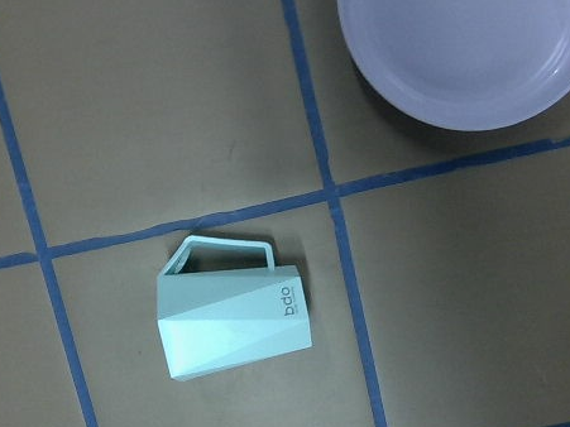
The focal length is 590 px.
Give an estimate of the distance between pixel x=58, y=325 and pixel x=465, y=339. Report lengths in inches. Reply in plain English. The direct distance between pixel x=58, y=325 and pixel x=465, y=339 works out to 13.4 inches.
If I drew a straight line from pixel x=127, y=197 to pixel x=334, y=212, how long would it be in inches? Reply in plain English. The segment joining pixel x=127, y=197 and pixel x=334, y=212 has a length of 6.6 inches.
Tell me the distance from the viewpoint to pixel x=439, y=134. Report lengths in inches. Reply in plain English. The camera is separated from pixel x=439, y=134 by 18.5 inches.
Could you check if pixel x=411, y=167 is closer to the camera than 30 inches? yes
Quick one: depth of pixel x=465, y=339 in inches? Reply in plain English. Seen from the camera, pixel x=465, y=339 lies at a depth of 19.2 inches.
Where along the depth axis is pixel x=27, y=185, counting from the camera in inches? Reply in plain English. From the lens, pixel x=27, y=185 is about 18.5 inches away.
